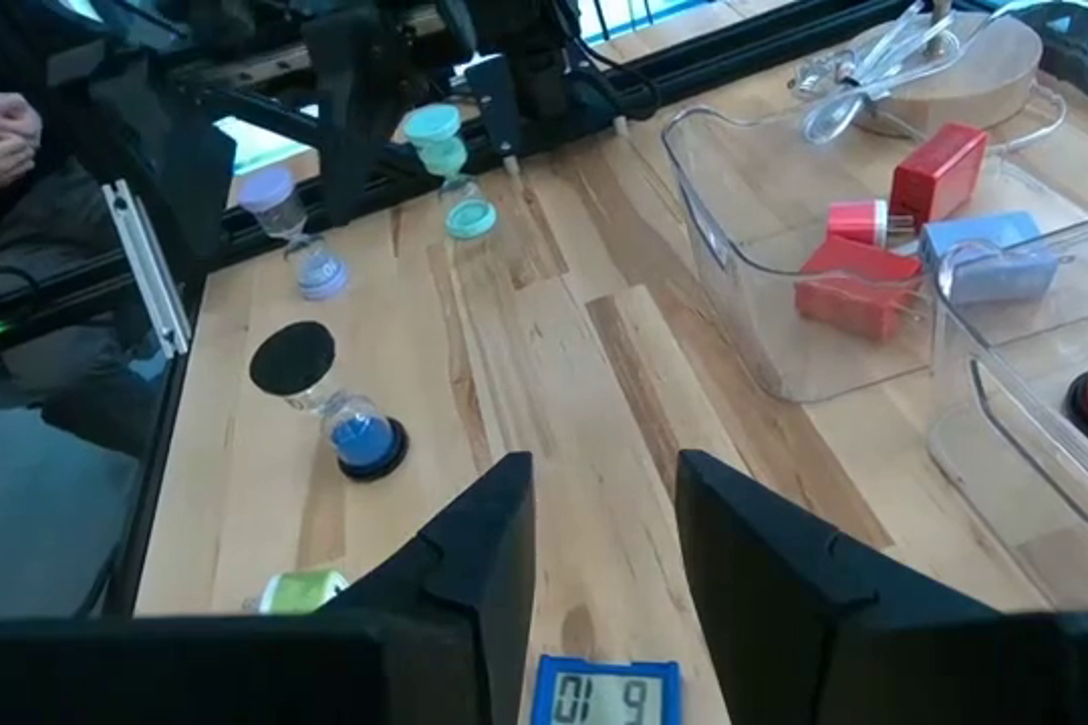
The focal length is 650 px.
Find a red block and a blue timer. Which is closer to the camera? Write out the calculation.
Red block: pixel (849, 303), depth: about 37.0 cm
Blue timer: pixel (589, 693), depth: about 27.8 cm
Depths: 27.8 < 37.0
Closer to the camera: blue timer
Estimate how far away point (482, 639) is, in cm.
6.0
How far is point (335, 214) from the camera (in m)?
0.264
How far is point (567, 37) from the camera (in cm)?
56.0
